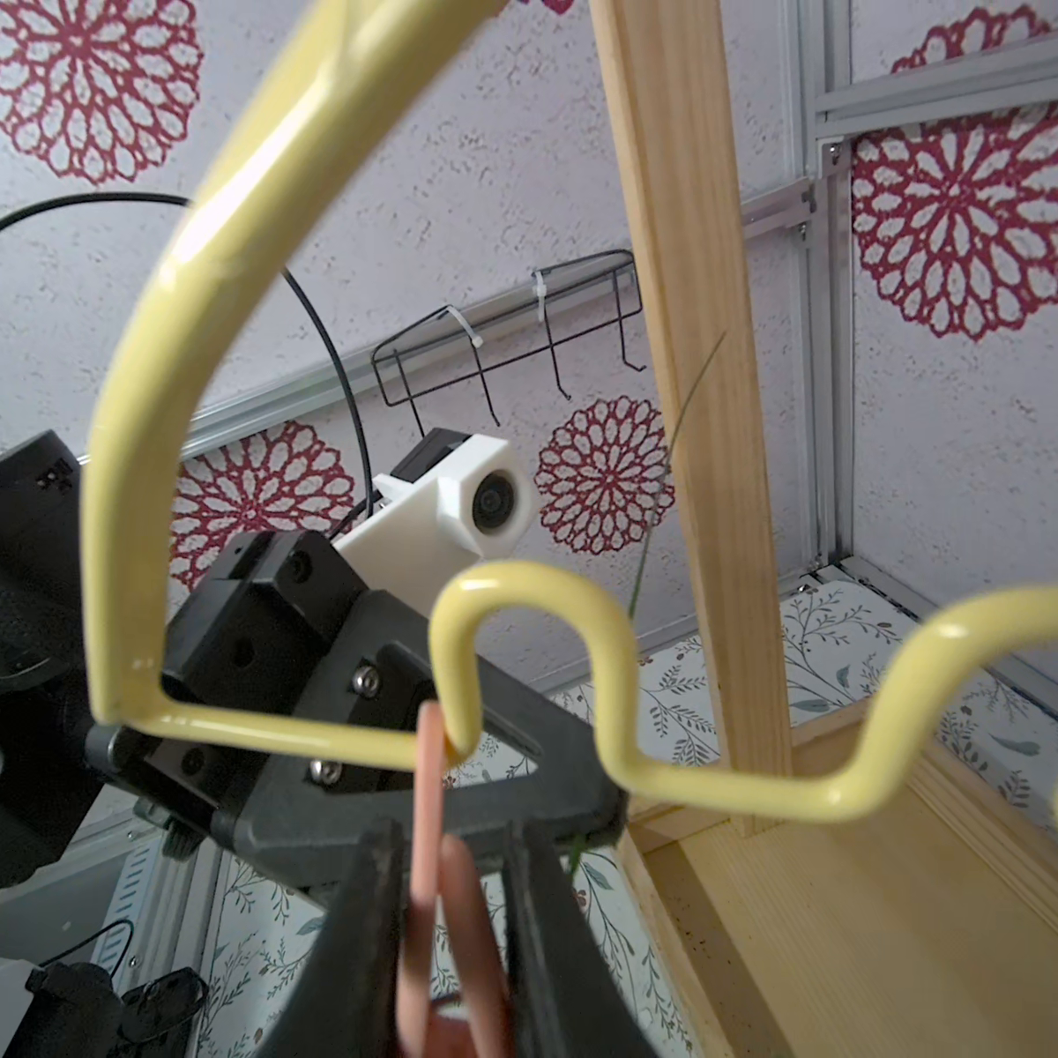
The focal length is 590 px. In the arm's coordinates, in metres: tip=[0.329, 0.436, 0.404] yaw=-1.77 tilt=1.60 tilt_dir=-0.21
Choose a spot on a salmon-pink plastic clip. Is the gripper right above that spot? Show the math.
Salmon-pink plastic clip: at (445, 872)
Spot straight below the gripper: (457, 855)
Error right in the image ~ 0.001 m
Error up in the image ~ -0.008 m
Image right, in the arm's axes = (cos(yaw), sin(yaw)) = (cos(-1.77), sin(-1.77)) = (-0.198, -0.980)
Image up, in the arm's axes = (-sin(yaw), cos(yaw)) = (0.980, -0.198)
Move = error right * image right + error up * image up = 0.001 * (-0.198, -0.980) + (-0.008) * (0.980, -0.198) = (-0.008, 0.001) m
New position = tip + move = (0.329, 0.436) + (-0.008, 0.001) = (0.321, 0.437) m
Distance to move = sqrt((-0.008)**2 + 0.001**2) = 0.008 m
Lined up (within 0.02 m)? 0.008 < 0.02, so yes
